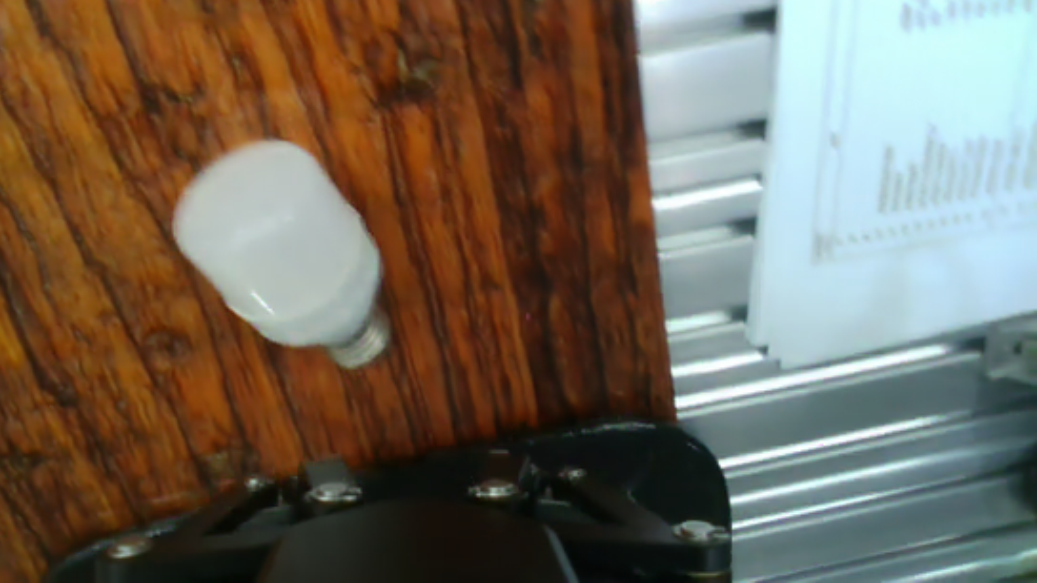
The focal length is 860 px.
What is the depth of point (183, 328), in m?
0.316
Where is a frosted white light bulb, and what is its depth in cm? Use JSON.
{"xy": [271, 237], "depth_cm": 24.6}
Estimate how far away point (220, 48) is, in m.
0.270
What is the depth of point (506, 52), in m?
0.282
